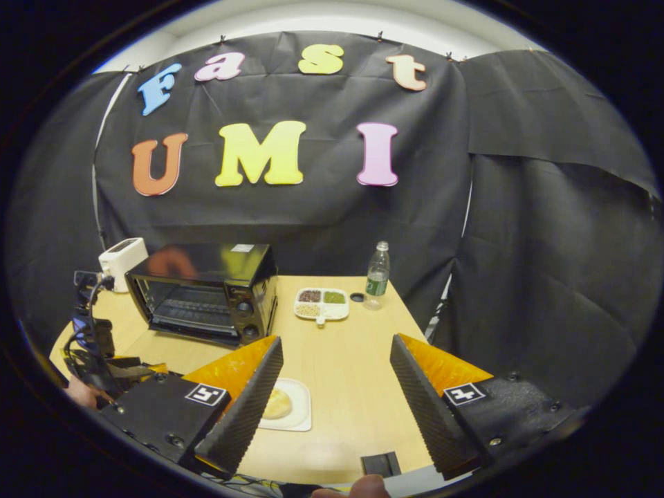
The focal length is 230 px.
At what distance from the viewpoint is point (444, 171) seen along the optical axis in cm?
84.3

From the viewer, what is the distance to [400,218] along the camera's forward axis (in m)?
0.89

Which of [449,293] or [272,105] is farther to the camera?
[449,293]

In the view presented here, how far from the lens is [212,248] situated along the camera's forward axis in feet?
1.79

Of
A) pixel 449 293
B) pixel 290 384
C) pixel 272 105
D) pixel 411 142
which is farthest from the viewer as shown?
pixel 449 293

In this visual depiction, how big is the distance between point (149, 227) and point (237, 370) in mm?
1024

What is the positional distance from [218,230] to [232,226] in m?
0.07

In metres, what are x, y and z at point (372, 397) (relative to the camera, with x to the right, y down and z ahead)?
(0.078, 0.326, 0.334)

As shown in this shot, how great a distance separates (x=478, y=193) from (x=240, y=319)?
103.9cm

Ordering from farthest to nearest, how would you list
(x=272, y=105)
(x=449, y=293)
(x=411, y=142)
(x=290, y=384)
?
(x=449, y=293) > (x=411, y=142) > (x=272, y=105) > (x=290, y=384)

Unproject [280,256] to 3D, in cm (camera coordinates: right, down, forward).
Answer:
(-20.9, 3.6, 88.3)

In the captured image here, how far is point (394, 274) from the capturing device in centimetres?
96.7

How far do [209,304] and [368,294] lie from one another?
1.477ft

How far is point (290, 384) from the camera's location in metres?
0.36

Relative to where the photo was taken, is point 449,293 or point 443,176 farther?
point 449,293

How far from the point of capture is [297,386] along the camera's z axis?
35.8 cm

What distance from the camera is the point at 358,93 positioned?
2.366 feet

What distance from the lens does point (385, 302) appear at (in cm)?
65.7

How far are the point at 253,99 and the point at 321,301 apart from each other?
0.94 metres

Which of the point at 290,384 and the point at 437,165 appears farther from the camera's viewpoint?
the point at 437,165

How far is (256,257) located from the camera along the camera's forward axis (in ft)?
1.66

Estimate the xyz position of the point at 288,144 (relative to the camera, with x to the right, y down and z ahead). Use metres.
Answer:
(-0.172, -0.462, 0.768)

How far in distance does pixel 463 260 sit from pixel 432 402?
3.379ft
